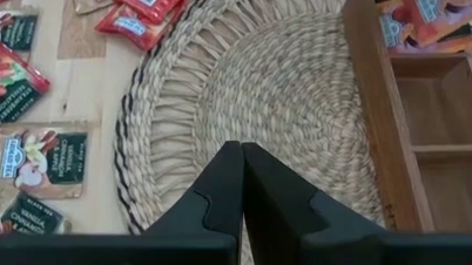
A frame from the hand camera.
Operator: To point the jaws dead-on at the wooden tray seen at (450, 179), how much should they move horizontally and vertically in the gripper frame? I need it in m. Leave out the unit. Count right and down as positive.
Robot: [0.184, 0.116]
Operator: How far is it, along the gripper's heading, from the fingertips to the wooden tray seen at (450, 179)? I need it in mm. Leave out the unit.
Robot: 160
